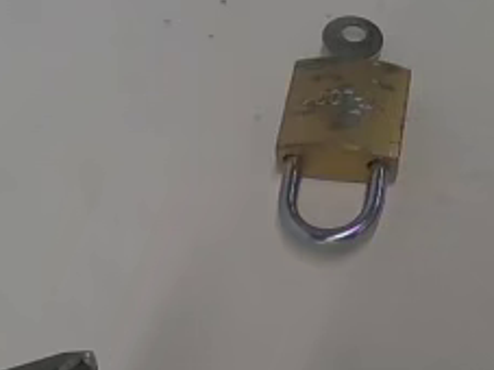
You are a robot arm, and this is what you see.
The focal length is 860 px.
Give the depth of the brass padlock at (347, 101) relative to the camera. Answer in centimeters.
16.7 centimeters

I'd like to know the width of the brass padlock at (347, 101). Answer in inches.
0.9 inches

